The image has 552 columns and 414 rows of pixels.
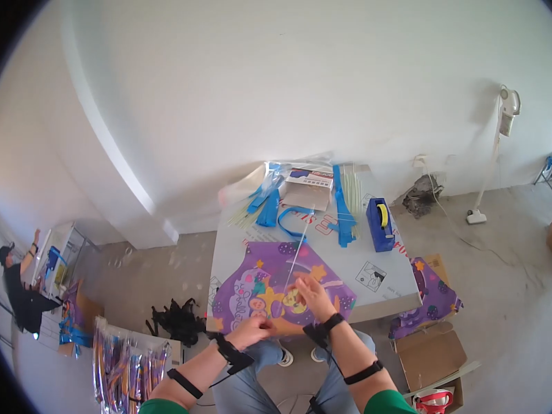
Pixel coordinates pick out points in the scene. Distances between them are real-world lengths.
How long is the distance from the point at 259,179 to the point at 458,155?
4.190 feet

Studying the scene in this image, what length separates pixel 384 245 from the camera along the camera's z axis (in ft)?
2.302

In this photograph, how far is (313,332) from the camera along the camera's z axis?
41.2 cm

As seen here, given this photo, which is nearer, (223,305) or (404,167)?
(223,305)

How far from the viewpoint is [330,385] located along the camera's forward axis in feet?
1.418

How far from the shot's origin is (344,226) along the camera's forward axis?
81.8cm

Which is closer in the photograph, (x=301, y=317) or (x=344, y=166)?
(x=301, y=317)

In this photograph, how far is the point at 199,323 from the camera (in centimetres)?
103.5

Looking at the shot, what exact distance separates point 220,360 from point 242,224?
2.025 feet

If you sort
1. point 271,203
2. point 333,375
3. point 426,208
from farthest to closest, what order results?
point 426,208 → point 271,203 → point 333,375

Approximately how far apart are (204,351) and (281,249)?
496 millimetres

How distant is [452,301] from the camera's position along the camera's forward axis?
0.728 metres

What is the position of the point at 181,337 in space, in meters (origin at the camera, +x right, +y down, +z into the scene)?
(-0.574, 0.755, 0.981)

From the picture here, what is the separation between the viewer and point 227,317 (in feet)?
2.158

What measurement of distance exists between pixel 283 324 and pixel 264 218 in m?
0.437

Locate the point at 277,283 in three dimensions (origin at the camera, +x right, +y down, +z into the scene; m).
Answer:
(0.003, 0.274, 0.727)

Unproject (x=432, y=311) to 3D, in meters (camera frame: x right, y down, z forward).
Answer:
(0.765, 0.523, 0.744)

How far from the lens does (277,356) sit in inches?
30.58

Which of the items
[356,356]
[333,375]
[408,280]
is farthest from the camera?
[408,280]

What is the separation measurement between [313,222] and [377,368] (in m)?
0.622

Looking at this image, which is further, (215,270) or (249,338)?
(215,270)

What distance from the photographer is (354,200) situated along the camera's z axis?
90.9 cm

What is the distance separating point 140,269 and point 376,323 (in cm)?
164.1
